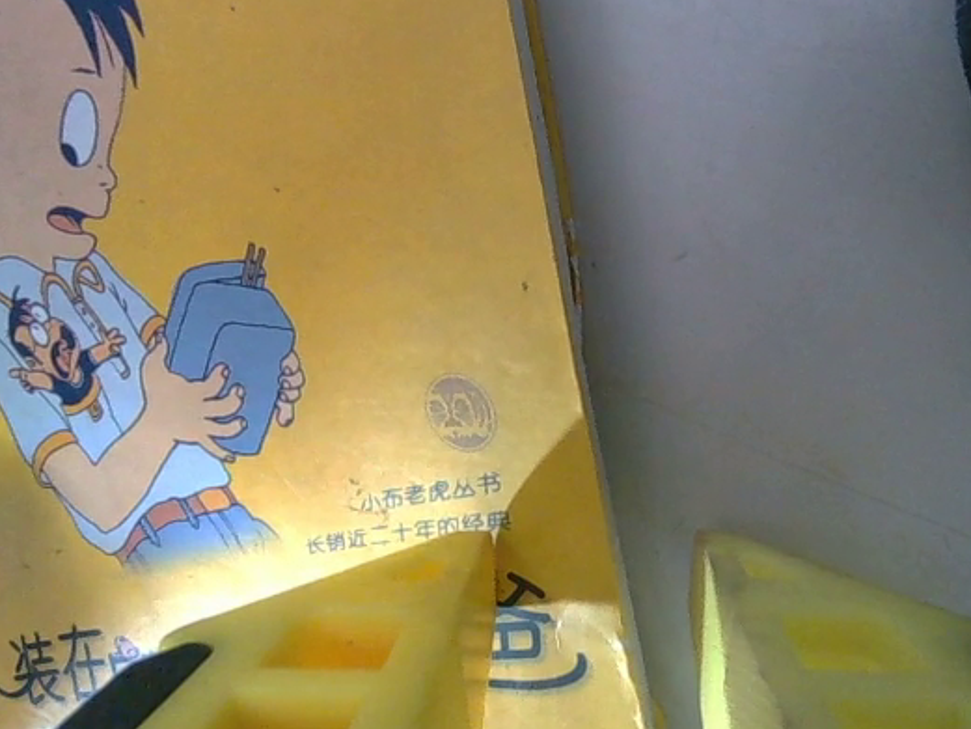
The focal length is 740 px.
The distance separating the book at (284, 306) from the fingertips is five centimetres.
